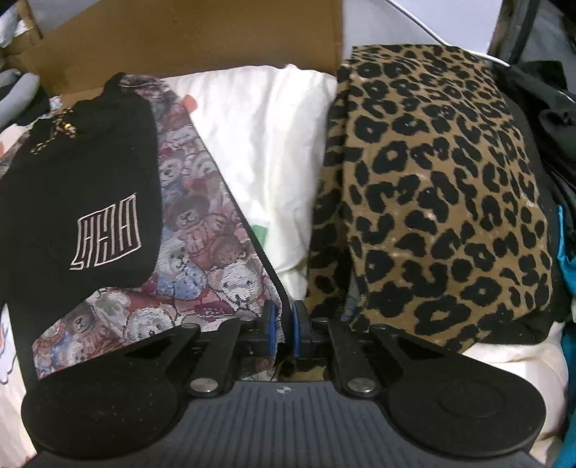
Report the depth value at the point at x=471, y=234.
roughly 14.7 centimeters
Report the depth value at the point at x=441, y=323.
roughly 13.7 centimeters
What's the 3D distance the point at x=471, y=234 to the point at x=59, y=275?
roughly 35.7 centimeters
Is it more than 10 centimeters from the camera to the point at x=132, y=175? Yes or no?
yes
